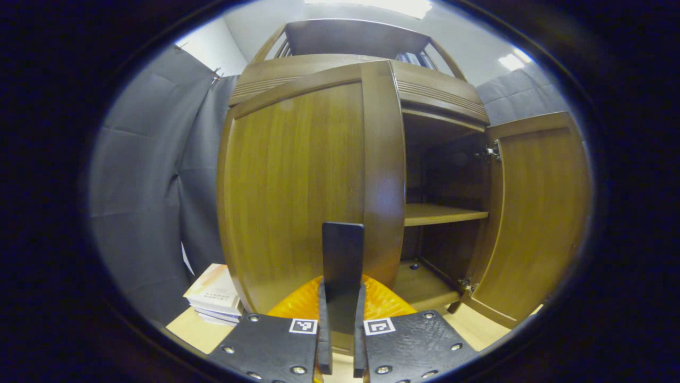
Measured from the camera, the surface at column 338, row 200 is 7 in away.
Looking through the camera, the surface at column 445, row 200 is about 19 in away.
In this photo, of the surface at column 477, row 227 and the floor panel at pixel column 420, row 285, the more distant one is the floor panel at pixel column 420, row 285.
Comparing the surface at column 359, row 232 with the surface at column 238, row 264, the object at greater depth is the surface at column 238, row 264.
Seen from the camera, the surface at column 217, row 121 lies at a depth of 29 in.
